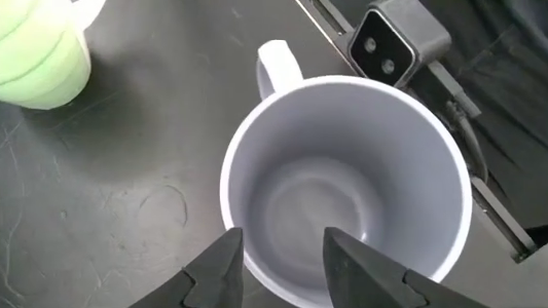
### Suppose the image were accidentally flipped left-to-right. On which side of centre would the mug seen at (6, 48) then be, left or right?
right

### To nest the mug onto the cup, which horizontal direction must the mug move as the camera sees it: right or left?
right

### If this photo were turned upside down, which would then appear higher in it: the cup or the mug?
the cup

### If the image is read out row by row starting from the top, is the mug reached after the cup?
no

